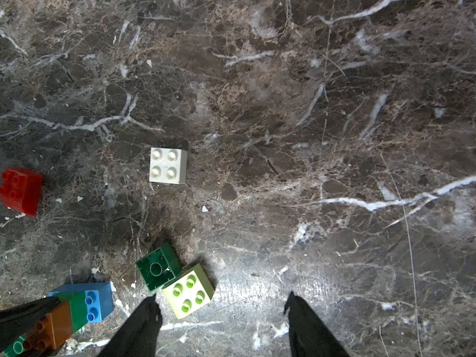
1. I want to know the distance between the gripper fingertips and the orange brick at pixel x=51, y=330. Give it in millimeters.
Something like 197 millimetres.
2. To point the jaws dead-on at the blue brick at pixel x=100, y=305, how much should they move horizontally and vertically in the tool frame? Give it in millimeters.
To line the gripper up with the blue brick at pixel x=100, y=305 in its own frame, it should move 128 millimetres to the left and 126 millimetres down.
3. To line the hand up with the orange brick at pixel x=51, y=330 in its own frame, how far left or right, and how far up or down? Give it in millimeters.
In the gripper's own frame, pointing the fingers straight at the orange brick at pixel x=51, y=330 calls for a shift of 152 millimetres to the left and 112 millimetres down.
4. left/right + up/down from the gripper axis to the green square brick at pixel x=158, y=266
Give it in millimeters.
It's 64 millimetres to the left and 86 millimetres down.
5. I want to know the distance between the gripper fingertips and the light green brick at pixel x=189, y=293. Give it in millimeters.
Something like 132 millimetres.
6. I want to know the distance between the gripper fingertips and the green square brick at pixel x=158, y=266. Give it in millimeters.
Something like 147 millimetres.
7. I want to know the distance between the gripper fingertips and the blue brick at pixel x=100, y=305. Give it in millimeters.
Something like 200 millimetres.
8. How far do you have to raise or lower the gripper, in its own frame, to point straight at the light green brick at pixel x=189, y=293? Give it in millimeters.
The up/down offset of the light green brick at pixel x=189, y=293 from the tool axis, in the gripper's frame, is 99 millimetres down.
